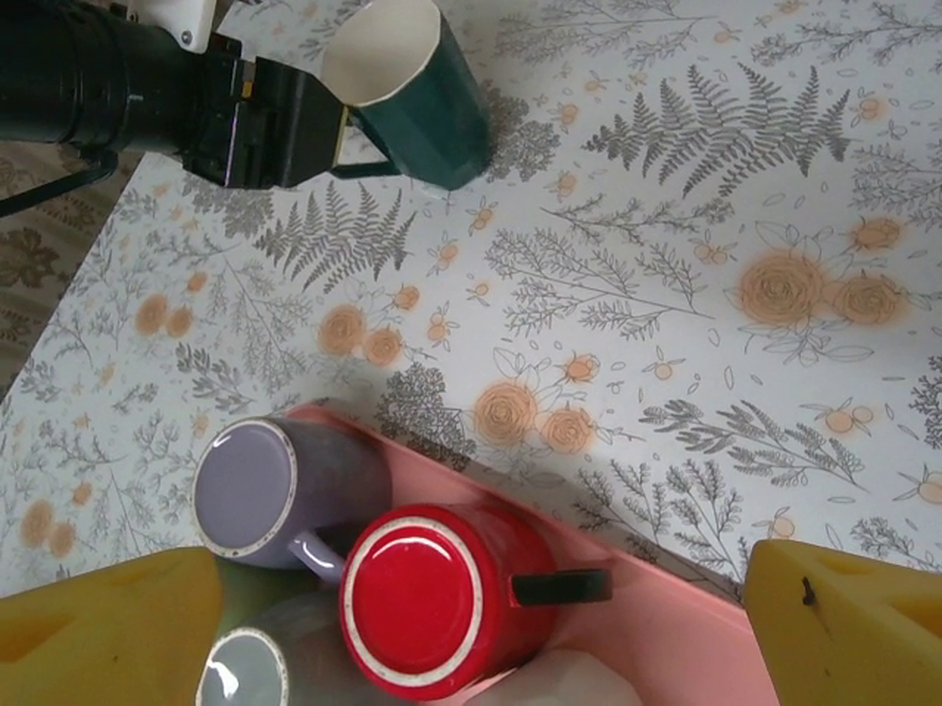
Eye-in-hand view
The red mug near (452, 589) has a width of 109 mm.
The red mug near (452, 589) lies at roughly 247 mm from the camera.
